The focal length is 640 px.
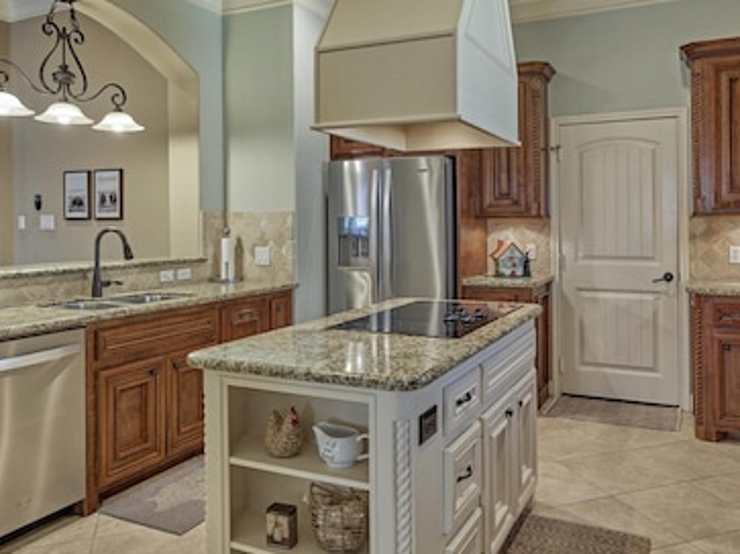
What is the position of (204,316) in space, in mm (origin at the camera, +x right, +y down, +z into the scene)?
(-931, 214, 3730)

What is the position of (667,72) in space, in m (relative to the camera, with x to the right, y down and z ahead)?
(2.10, -1.44, 4.34)

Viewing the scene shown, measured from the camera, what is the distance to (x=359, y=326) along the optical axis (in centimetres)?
253

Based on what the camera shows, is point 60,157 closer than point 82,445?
No

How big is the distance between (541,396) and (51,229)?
13.7 ft

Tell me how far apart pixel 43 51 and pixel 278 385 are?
456 centimetres

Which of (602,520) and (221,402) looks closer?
(221,402)

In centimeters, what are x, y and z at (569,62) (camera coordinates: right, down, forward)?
(149, -161, 462)

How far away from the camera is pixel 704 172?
158 inches

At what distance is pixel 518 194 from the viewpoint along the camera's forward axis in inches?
179

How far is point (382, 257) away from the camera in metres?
4.42

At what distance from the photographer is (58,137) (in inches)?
211

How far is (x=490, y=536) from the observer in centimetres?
238

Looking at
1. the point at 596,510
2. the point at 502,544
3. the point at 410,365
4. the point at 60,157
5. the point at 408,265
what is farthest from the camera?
the point at 60,157

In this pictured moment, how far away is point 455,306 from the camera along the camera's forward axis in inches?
119

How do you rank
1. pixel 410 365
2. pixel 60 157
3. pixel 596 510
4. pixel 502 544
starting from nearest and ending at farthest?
pixel 410 365 < pixel 502 544 < pixel 596 510 < pixel 60 157

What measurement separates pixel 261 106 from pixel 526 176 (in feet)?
6.44

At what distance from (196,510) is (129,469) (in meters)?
0.45

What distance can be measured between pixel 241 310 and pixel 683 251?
3021 mm

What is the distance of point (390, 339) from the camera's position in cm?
228

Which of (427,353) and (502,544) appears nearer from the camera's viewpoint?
(427,353)

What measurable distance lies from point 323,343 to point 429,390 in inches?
18.7

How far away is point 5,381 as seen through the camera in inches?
107
